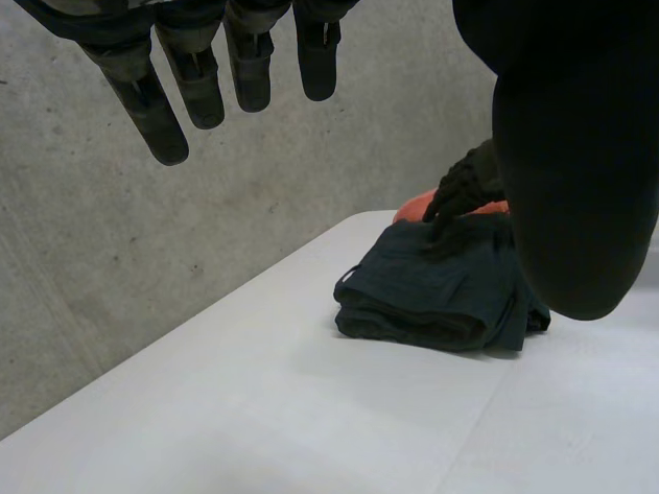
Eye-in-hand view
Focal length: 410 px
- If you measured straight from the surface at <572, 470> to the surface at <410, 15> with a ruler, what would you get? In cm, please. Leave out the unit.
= 123.3
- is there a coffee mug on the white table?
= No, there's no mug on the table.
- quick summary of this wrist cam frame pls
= Dark robot fingers hang over a white surface with a folded stack of dark cloth on it, something orange-red behind the cloth, another dark hand touching it, and a grey concrete-looking surface alongside.
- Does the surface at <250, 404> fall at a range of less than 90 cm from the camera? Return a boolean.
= true
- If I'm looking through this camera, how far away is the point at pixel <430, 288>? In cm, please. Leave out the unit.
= 43.9
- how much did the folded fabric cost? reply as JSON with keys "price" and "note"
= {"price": null, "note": "can't tell the price from a photo"}
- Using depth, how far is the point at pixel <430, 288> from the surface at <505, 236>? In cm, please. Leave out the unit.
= 10.4
